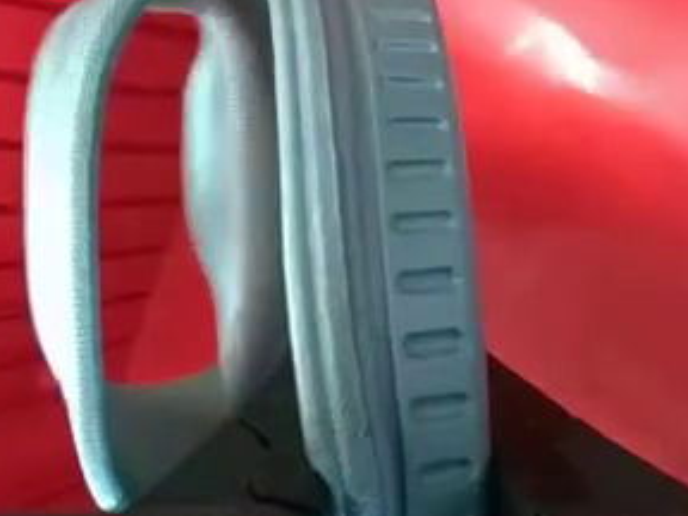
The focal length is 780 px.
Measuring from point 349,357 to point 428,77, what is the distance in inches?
1.07

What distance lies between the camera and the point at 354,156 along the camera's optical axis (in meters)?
0.069

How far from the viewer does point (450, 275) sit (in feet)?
0.230

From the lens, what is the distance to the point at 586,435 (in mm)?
73

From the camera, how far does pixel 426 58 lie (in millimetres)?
73

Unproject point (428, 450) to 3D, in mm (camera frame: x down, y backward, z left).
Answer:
(16, -65, -7)

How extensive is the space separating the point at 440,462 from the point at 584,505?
0.45 inches

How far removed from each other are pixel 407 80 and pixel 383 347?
0.025 meters

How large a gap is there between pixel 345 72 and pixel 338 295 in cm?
2.0

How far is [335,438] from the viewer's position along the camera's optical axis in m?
0.064

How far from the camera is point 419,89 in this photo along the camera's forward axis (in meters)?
0.072

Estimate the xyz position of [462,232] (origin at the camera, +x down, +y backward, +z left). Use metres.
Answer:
(-0.002, -0.072, -0.011)

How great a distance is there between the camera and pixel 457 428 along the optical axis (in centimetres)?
6.6

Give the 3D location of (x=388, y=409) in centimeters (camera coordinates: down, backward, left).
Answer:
(1.3, -6.5, -0.4)

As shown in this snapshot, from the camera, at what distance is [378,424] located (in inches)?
2.54

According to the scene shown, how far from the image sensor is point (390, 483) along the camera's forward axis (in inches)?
2.53
